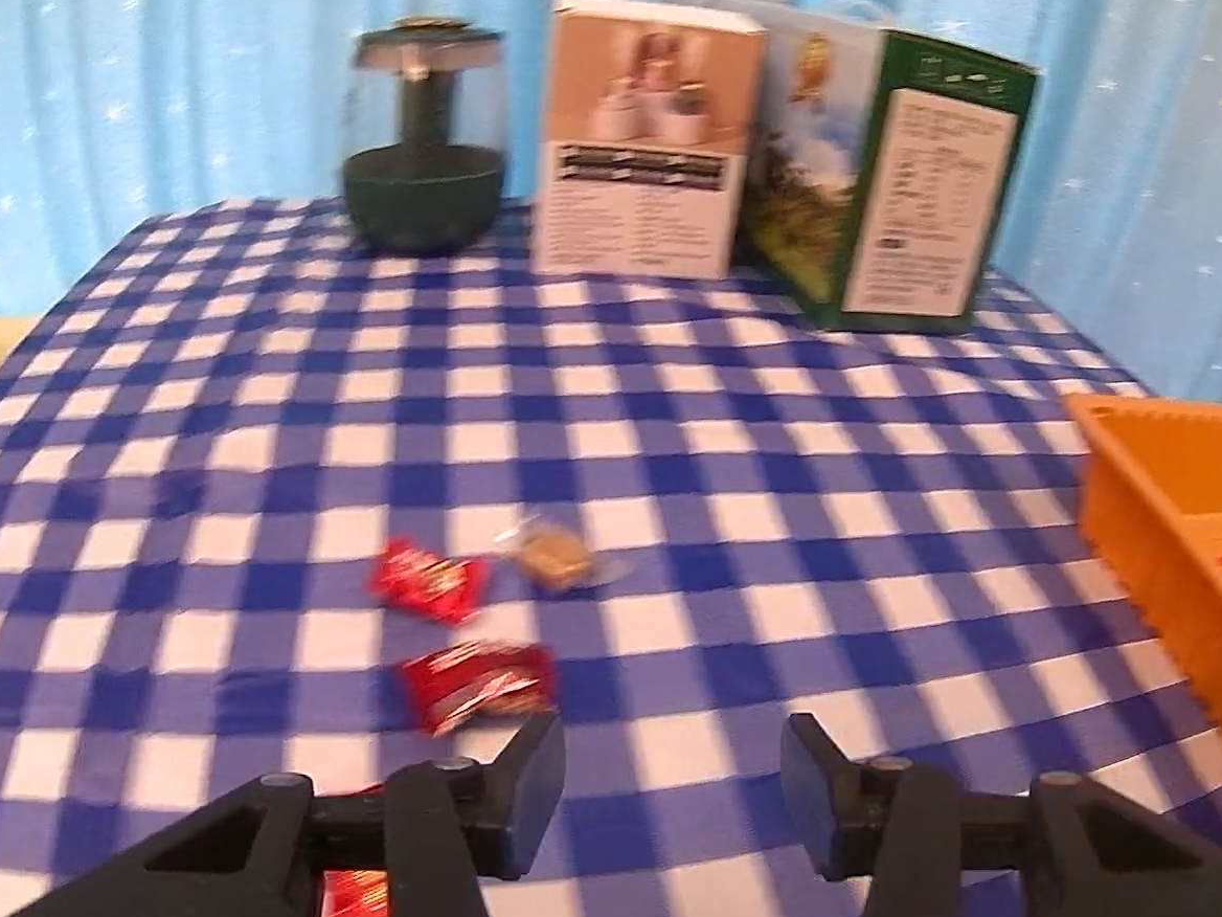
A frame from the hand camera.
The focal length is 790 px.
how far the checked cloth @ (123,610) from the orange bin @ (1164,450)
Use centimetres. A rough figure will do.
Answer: 50 cm
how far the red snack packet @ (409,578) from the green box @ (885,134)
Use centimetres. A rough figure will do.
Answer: 36 cm
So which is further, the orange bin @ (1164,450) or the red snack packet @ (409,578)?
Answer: the orange bin
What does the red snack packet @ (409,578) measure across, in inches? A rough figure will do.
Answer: 1 in
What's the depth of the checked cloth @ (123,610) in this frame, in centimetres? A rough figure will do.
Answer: 24 cm
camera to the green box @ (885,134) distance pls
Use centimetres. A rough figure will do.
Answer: 41 cm
